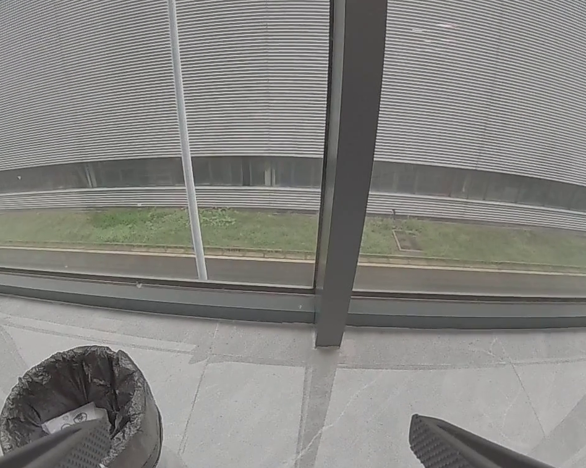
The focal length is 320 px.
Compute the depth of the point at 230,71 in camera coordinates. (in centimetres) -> 63.2 cm
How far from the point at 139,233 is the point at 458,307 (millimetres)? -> 919 mm
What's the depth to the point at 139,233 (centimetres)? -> 82.7 cm
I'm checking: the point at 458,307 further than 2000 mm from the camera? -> nope
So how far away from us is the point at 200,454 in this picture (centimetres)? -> 51.4 cm
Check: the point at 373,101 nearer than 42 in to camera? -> yep
